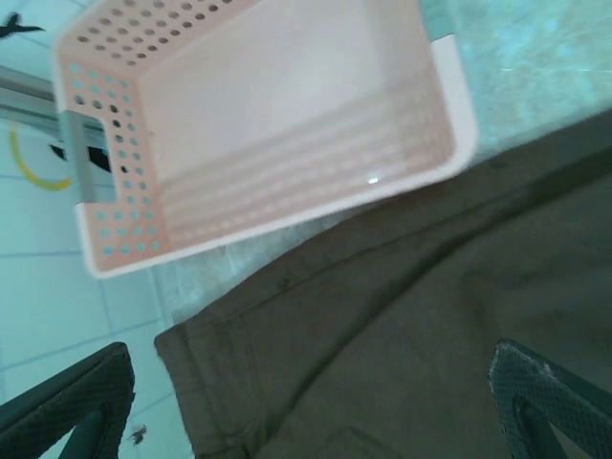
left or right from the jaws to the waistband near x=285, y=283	left
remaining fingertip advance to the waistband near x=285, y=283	18.6 cm
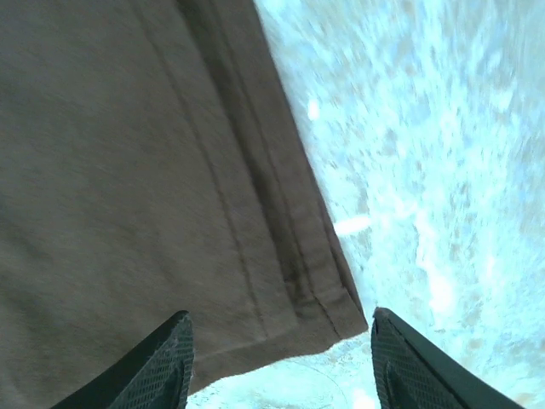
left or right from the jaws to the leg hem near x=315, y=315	right
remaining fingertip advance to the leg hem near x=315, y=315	4.6 cm
